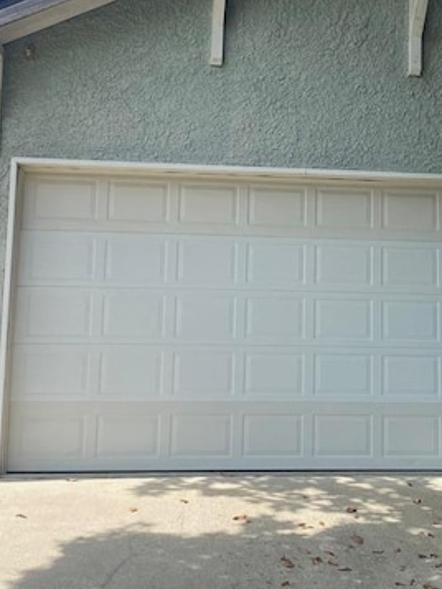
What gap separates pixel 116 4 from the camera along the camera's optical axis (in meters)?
8.38

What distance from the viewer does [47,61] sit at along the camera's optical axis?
8365 millimetres

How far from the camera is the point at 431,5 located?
8.58 m

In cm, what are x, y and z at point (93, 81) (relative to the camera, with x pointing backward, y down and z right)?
(-840, -175, -104)

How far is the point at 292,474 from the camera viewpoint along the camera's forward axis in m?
8.53

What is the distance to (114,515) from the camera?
7069 mm

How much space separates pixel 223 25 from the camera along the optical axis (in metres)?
8.41

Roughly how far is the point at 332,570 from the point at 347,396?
9.25 feet

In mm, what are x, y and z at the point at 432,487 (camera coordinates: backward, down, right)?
(-8052, 1490, 1651)

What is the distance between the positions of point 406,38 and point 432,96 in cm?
55

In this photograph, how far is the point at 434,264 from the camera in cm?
875

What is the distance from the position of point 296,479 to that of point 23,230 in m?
2.97

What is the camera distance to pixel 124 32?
839cm

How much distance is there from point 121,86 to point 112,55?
0.27 m

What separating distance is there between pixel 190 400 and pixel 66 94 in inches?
106

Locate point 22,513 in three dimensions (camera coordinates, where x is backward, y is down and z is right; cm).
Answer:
(-710, 143, -130)

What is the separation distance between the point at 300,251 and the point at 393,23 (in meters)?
2.11

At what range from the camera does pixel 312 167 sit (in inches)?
335
